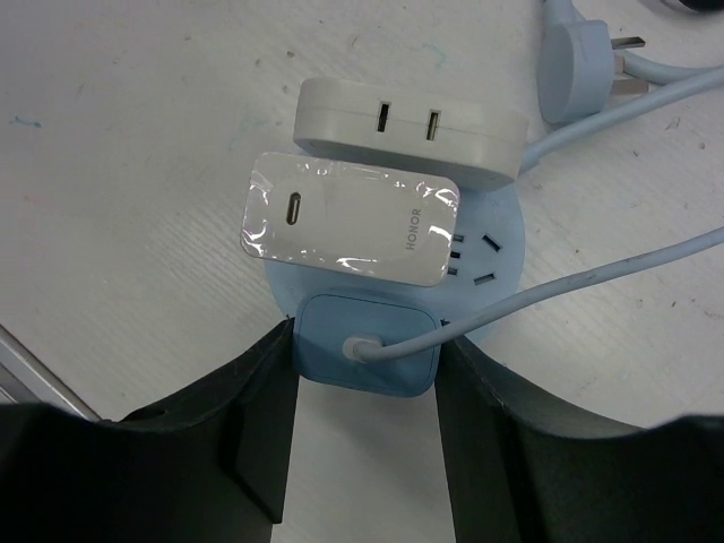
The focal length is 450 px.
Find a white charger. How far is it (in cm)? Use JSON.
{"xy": [339, 221], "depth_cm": 11.4}
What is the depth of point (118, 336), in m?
0.206
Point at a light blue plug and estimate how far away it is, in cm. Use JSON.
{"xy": [364, 360], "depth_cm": 12.1}
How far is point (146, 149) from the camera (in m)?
0.206
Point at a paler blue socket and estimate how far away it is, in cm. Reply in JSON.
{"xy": [498, 260], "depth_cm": 17.8}
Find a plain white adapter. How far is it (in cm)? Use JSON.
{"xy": [407, 125], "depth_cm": 11.3}
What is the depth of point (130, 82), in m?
0.207
